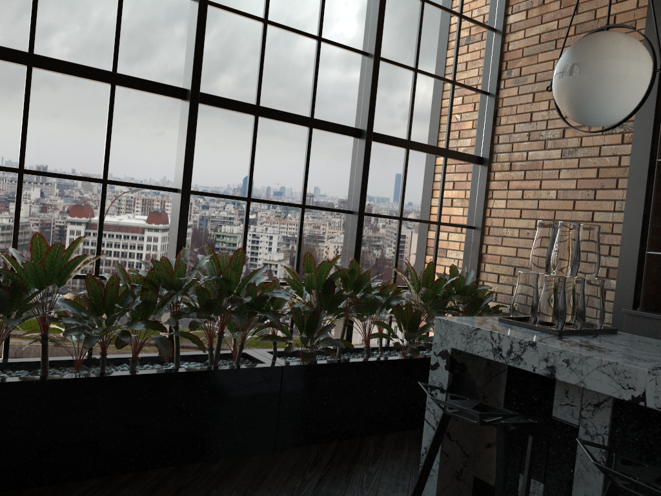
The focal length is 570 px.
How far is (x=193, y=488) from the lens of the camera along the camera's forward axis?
2.53 metres

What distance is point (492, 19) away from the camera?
4.54 meters

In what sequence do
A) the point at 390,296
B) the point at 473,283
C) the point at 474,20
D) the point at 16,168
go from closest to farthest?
the point at 16,168
the point at 390,296
the point at 473,283
the point at 474,20

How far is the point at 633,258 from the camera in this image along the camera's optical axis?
3549 millimetres

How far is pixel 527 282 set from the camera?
2.22m

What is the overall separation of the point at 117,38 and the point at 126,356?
1641mm

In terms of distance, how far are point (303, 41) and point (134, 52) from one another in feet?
3.50

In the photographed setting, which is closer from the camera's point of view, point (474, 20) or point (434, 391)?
point (434, 391)

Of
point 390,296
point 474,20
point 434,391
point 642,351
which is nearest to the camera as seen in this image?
point 642,351

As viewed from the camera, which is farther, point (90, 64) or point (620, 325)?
point (620, 325)

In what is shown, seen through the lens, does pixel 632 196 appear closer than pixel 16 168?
No

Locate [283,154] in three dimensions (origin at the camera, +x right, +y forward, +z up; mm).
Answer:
(-293, 3586, 588)

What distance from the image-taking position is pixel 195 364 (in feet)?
9.80

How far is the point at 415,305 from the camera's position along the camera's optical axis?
3.77m

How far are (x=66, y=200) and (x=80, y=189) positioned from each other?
0.09 metres

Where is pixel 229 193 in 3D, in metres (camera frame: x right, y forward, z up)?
(-0.60, 3.40, 0.32)

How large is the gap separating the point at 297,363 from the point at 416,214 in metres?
1.65

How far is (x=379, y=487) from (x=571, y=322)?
4.02 ft

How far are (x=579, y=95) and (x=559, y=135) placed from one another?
2165 millimetres

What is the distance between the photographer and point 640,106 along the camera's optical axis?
199cm

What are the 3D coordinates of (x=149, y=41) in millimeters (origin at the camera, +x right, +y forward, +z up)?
(-973, 3076, 1112)

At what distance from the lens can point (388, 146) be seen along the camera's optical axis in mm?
4049

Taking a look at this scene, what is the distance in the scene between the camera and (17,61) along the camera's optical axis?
2.72 m
